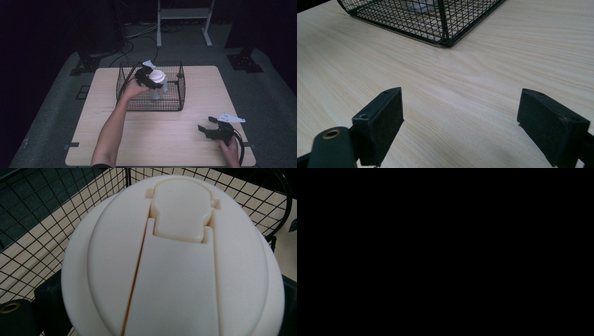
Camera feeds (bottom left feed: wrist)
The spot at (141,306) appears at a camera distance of 2 inches.
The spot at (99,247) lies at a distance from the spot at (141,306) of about 1 inch.
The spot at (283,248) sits 11 inches from the camera.
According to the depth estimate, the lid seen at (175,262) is 2 inches from the camera.
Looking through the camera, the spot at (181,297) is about 2 inches away.
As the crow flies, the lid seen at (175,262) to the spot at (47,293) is 2 inches.
